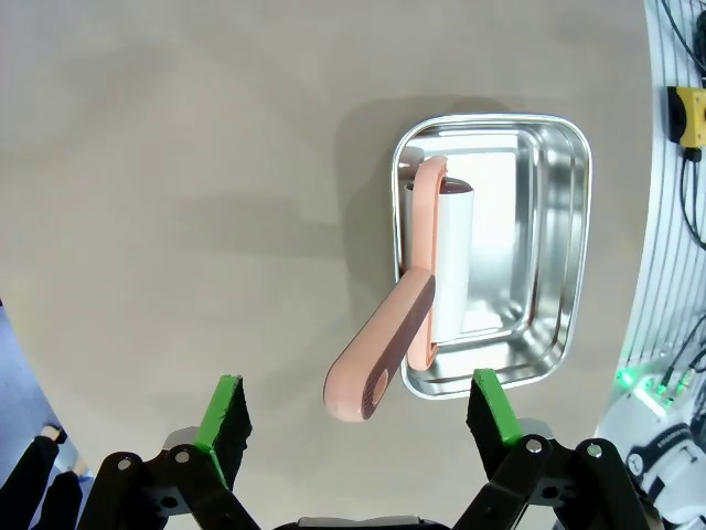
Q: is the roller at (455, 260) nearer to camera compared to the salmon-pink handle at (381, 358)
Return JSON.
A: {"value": false}
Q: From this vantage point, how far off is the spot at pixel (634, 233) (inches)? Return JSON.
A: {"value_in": 11.5}
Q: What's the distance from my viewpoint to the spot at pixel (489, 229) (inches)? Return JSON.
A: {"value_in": 11.1}
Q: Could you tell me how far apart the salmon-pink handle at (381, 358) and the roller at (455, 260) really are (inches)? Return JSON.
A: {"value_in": 4.3}
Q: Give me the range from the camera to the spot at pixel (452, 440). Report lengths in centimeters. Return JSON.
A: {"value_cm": 36.0}
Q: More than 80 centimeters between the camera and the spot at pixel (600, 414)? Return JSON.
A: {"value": false}
